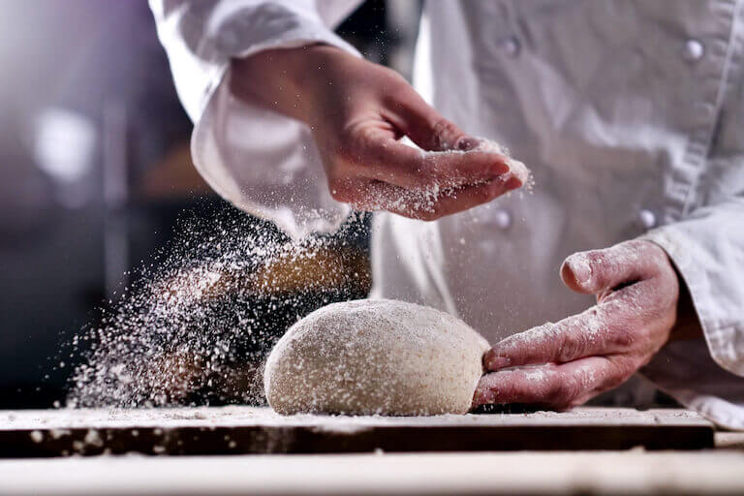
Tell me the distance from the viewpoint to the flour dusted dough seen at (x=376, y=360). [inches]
Depth: 29.4 inches.
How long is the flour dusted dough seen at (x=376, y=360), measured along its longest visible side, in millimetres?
It's 155 millimetres long.
